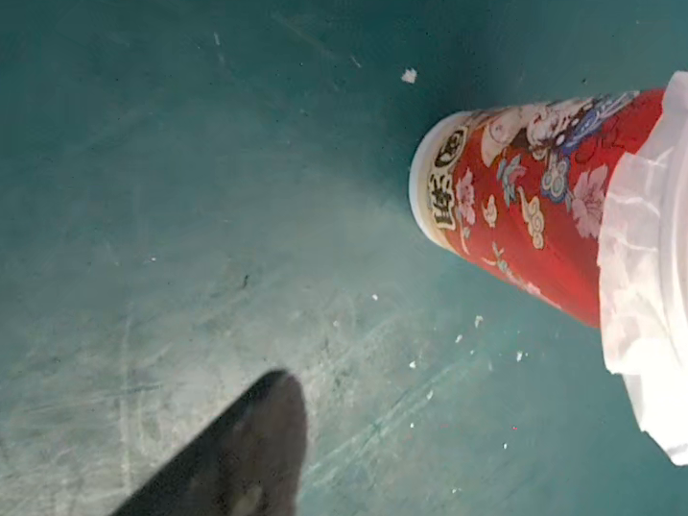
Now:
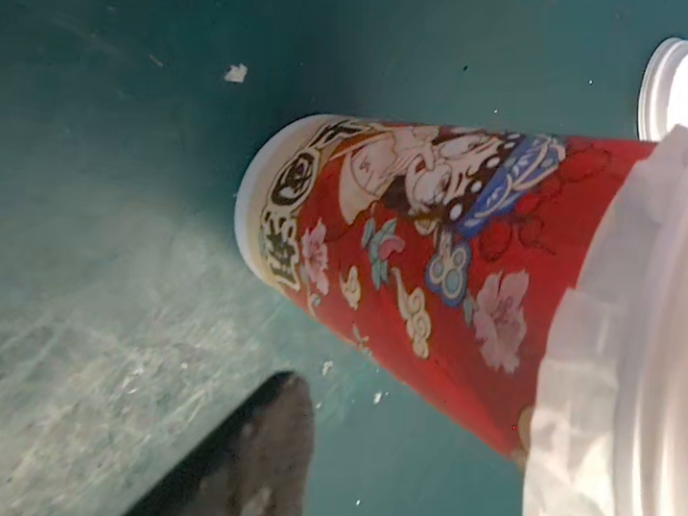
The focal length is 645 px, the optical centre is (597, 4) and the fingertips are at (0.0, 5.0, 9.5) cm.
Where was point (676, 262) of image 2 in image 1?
out of view
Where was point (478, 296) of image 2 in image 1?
[574, 189]
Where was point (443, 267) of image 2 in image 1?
[551, 177]
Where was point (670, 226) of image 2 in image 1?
out of view
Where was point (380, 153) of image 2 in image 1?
[510, 118]
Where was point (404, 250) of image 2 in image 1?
[525, 173]
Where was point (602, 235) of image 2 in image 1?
[655, 130]
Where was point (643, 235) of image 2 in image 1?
[678, 118]
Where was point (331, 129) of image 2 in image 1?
[476, 114]
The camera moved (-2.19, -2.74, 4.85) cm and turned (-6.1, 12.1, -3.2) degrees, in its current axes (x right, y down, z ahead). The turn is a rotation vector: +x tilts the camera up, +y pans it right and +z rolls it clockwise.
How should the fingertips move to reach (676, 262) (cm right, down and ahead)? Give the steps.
In image 1: out of view, so can't triangulate
Depth ≈ 10.9 cm
Right of the camera ≈ 1.3 cm
Down from the camera ≈ 4.1 cm
From the fingertips = (right, down, depth) − fingertips = (1.3, 4.1, 10.9) − (0.0, 5.0, 9.5) = (1.3, -0.9, 1.4) cm
Between the fingers? no
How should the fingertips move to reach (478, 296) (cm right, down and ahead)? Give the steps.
In image 1: (574, 189)
Lens distortion: small
Without the rotation = (574, 189) rotated by (6.1, -12.1, 3.2) degrees = (428, 116)
Disparity in y = 116 − 296 = -180 px
Pixels from centre = 116 − 4 = 112 px
Depth = (focal length × move down − pixels from centre × move ahead) / disparity = (645 × (-2.74) − 112 × 4.85) / (-180) = (-1767.3 − 543.2) / (-180) = -2310.5 / (-180) = 12.8 cm
Right of the camera ≈ -2.4 cm
Down from the camera ≈ 5.4 cm
From the fingertips = (right, down, depth) − fingertips = (-2.4, 5.4, 12.8) − (0.0, 5.0, 9.5) = (-2.4, 0.4, 3.3) cm
Between the fingers? no
